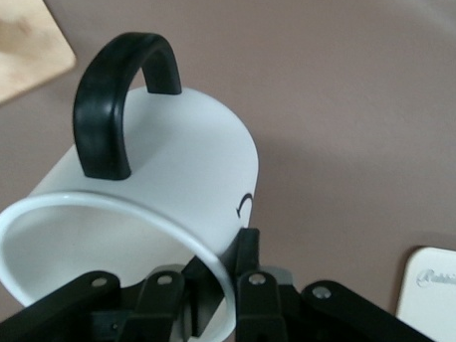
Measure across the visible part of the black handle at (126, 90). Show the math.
Actual size ≈ 5.3 cm
Endpoints: (81, 164), (160, 36)
Size in the image = √((160 − 81)² + (164 − 36)²) = 150 px
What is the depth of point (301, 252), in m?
0.516
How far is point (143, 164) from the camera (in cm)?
13.6
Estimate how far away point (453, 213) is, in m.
0.583
